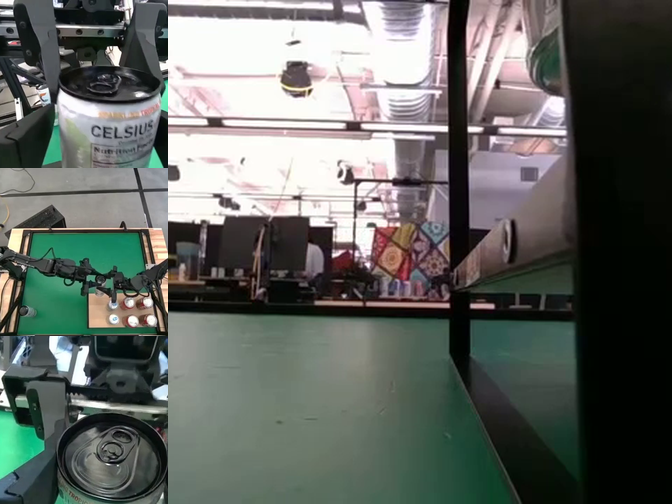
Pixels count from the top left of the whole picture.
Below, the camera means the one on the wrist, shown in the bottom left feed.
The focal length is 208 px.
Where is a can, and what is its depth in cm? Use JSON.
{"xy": [114, 472], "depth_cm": 9.6}
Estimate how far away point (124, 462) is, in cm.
10.0
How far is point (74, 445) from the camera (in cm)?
10.9
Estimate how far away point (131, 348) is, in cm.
16.4
